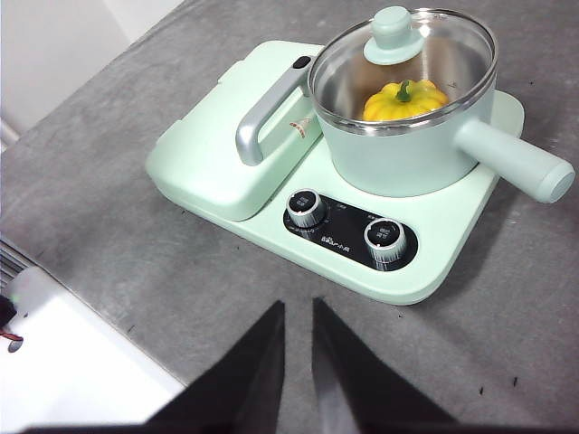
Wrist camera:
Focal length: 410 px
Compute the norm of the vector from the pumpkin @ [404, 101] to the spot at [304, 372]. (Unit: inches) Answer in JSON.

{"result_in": 10.3}

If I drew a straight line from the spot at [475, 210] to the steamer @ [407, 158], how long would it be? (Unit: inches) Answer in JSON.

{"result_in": 3.0}

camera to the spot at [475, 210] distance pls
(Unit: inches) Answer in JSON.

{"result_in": 13.7}

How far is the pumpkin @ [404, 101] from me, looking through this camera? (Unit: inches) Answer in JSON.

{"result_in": 14.9}

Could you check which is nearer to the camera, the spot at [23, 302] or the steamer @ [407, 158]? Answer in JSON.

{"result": "steamer @ [407, 158]"}

